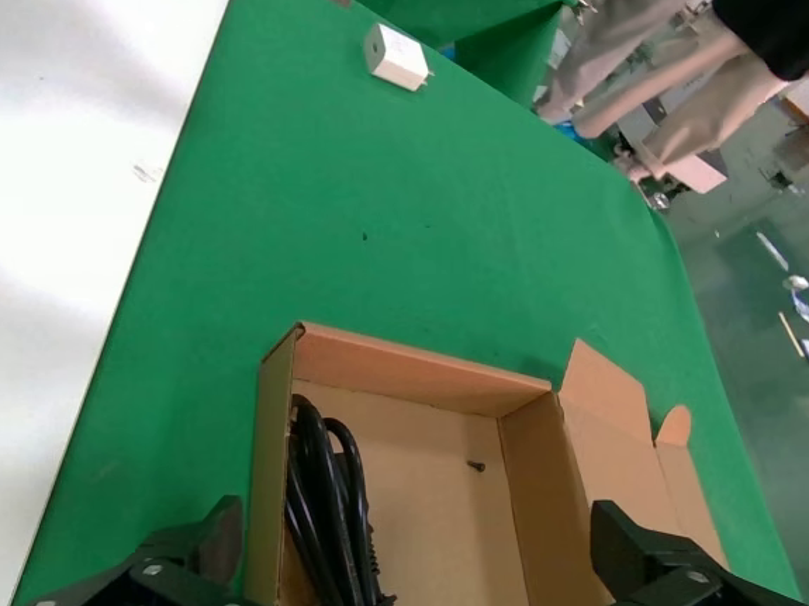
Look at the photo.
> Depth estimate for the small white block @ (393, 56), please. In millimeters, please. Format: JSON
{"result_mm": 507}
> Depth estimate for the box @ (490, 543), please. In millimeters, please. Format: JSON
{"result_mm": 321}
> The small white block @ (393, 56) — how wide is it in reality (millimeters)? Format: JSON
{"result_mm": 67}
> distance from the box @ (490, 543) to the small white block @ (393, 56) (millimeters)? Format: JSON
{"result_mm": 411}
